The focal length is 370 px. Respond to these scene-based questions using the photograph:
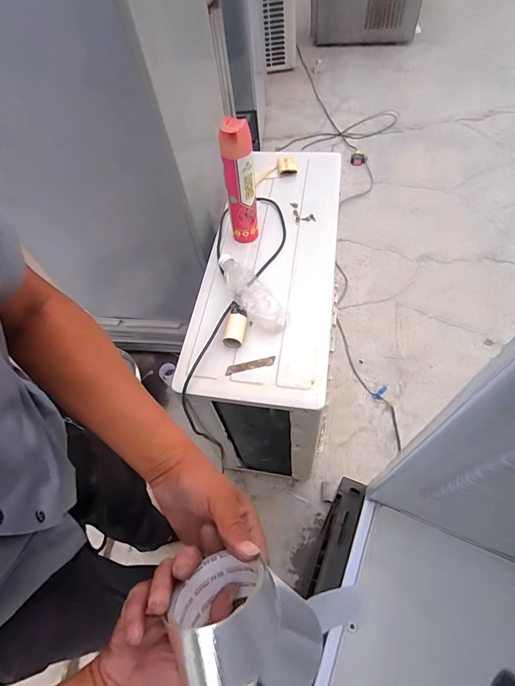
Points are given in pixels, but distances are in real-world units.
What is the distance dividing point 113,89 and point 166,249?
1.407 feet

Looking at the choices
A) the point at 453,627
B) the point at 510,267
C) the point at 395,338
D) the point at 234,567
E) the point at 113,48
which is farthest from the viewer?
the point at 510,267

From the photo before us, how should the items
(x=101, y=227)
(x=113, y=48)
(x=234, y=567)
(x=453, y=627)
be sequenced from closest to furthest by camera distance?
1. (x=234, y=567)
2. (x=113, y=48)
3. (x=453, y=627)
4. (x=101, y=227)

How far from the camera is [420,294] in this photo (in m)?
1.671

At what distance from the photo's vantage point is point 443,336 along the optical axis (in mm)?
1557

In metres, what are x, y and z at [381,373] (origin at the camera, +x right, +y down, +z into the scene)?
(0.486, 0.115, 1.478)

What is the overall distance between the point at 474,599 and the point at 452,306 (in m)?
1.119

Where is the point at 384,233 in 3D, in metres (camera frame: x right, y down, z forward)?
(0.643, -0.557, 1.870)

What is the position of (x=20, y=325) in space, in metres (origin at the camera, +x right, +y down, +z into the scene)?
(-0.238, -0.018, 0.366)

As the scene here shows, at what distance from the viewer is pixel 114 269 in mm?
1131

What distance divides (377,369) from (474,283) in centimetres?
66.2

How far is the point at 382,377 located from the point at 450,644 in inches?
32.22

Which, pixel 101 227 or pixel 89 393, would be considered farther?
pixel 101 227

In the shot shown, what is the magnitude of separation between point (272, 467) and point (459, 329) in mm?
978

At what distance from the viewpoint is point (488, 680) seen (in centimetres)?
78.2

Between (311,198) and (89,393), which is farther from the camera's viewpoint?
(311,198)

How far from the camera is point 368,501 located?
0.933 meters

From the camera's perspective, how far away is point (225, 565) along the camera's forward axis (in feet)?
1.190

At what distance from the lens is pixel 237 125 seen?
671 millimetres

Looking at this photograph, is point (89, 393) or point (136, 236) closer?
point (89, 393)

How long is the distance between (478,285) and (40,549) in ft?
6.000

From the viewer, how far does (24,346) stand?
0.373m

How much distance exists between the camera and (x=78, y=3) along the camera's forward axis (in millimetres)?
552
